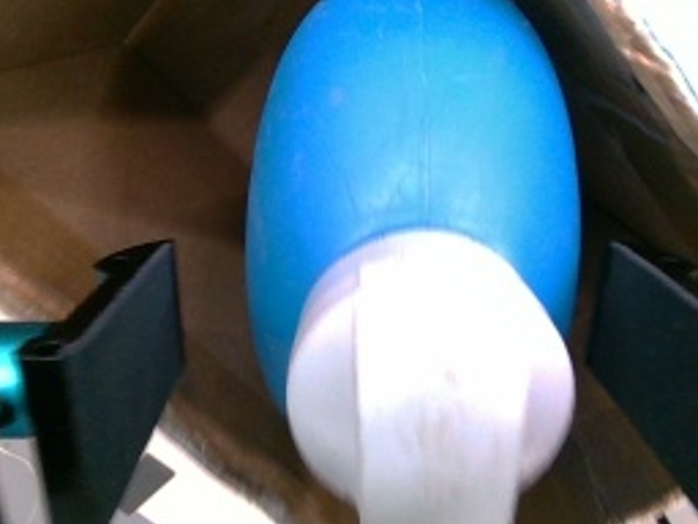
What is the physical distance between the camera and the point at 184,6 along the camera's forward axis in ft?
0.740

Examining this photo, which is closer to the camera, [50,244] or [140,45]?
[50,244]

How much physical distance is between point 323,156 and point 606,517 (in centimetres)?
9.1

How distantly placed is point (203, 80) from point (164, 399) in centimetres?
17.5

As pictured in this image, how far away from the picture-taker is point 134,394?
8.1 centimetres

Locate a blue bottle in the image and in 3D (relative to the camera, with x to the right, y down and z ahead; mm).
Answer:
[413,170], at (9, -13, 83)

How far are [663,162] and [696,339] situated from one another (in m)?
0.041

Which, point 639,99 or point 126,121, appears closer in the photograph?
point 639,99

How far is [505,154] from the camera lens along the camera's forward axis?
8.6cm

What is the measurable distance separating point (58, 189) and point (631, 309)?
111mm

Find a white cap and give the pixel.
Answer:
(426, 399)

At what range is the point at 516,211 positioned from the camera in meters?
0.084

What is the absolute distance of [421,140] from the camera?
8.4cm

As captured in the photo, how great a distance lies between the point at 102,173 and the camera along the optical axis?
0.470 feet

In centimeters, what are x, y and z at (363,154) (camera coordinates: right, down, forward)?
(0.2, -1.5, 8.5)

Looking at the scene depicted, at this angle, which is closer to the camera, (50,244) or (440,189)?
(440,189)

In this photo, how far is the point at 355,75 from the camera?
0.297 feet

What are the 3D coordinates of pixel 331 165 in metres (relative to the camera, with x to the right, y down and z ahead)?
(-0.003, -0.014, 0.086)

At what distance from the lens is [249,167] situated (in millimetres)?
247
